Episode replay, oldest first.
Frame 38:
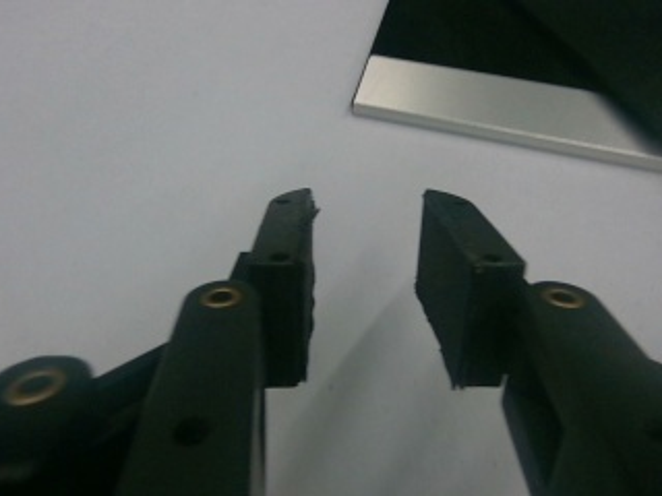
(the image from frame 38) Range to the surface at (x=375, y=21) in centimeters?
21.2
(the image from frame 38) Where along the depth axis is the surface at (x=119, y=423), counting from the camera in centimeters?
6.3
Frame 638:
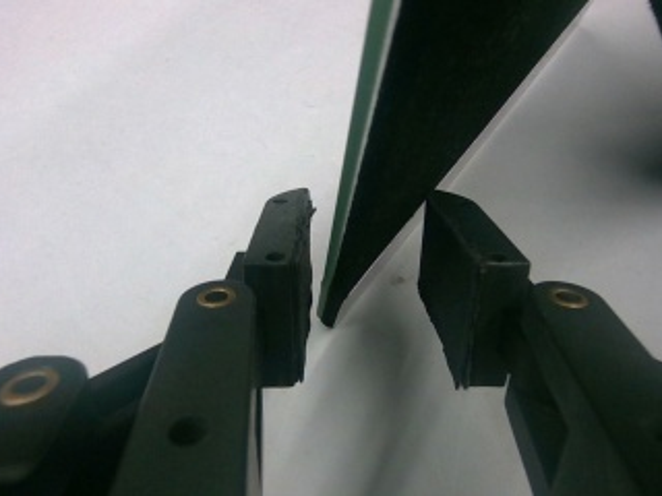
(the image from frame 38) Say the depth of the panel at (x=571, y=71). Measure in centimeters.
18.9
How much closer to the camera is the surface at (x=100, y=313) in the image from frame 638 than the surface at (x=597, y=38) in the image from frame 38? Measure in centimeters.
6.0
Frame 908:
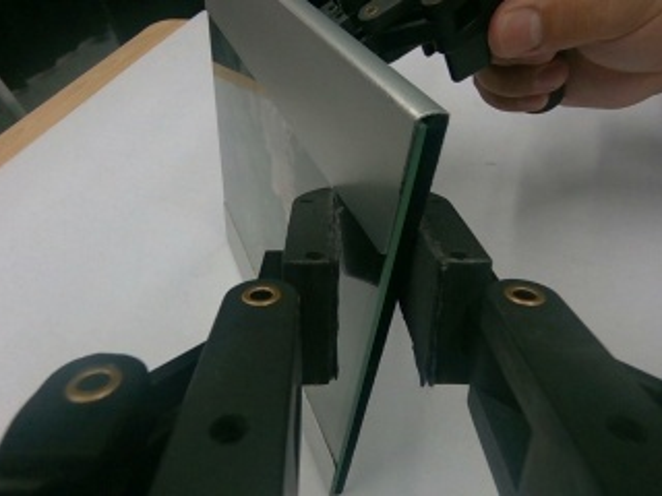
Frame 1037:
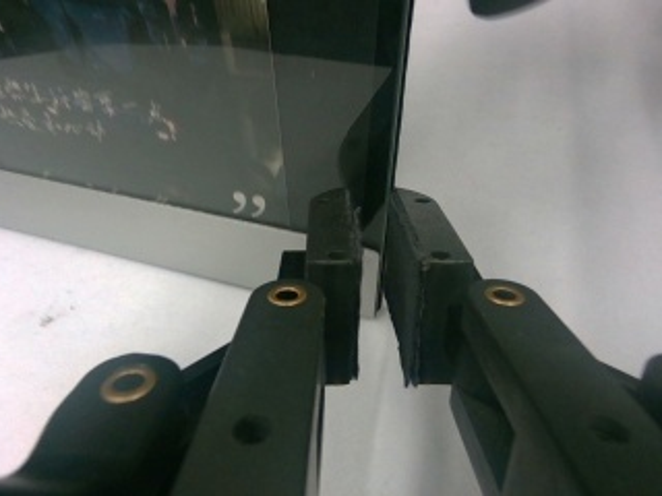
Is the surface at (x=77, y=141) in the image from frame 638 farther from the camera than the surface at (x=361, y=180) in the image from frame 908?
Yes
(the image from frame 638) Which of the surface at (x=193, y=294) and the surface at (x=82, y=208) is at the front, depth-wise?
surface at (x=193, y=294)
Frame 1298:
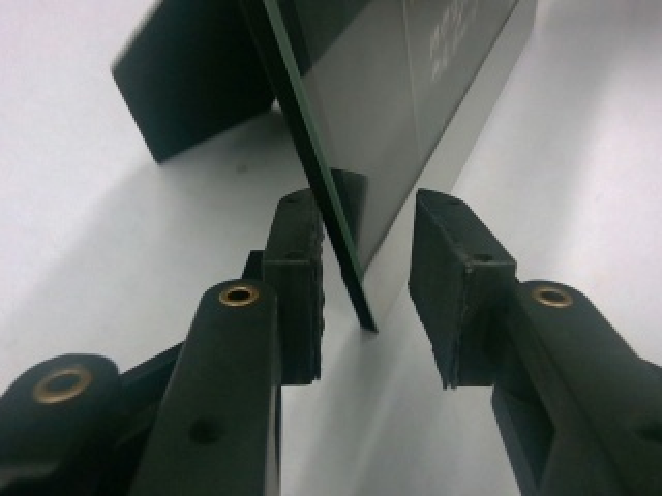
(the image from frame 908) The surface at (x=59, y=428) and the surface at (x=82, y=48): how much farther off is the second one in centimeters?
186.3
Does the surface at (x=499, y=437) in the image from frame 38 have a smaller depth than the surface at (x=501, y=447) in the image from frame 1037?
No
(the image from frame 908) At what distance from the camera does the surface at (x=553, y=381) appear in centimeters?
5.7
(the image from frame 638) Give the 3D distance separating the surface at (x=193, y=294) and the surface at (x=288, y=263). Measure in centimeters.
1.7
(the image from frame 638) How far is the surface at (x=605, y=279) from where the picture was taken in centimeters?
12.1
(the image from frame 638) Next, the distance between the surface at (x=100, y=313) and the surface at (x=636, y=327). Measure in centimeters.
15.0
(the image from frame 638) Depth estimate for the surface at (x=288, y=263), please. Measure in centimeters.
7.7
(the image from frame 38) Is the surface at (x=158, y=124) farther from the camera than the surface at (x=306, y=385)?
Yes
